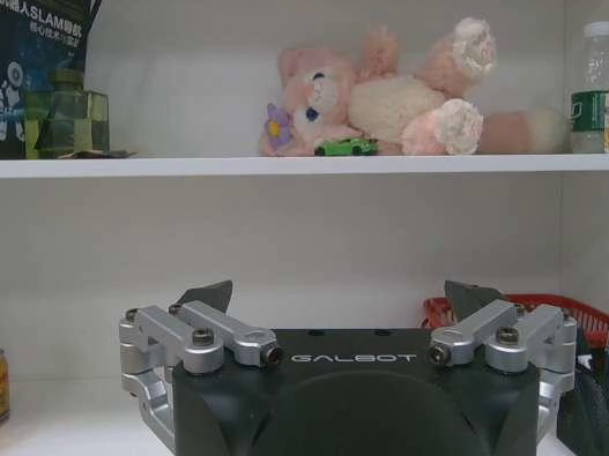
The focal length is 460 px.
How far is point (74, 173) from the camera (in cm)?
47.1
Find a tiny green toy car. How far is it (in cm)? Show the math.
Position in the image: (351, 147)
Endpoints: (318, 147), (377, 147)
Size in pixels = 377 - 318 = 59 px
Physical size ≈ 7.4 cm
Depth = focal length × physical size / size in pixels = 460 × 7.4 / 59 = 57.7 cm
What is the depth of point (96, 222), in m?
0.707
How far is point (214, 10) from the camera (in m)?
0.700
